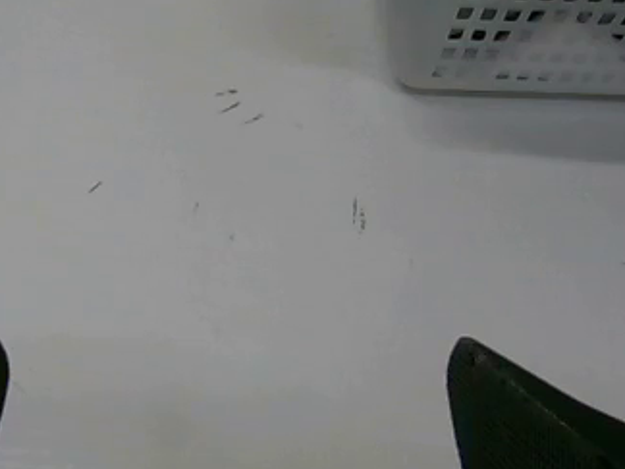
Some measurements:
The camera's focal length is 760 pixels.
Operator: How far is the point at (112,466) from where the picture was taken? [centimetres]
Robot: Roughly 24.9 cm from the viewpoint.
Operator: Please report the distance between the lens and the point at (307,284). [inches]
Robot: The depth is 11.9 in.
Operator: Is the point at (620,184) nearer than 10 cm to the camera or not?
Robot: no
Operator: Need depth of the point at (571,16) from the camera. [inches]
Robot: The depth is 13.1 in.
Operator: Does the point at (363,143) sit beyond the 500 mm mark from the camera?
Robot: no
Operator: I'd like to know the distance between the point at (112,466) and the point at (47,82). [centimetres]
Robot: They're about 20.0 cm apart.
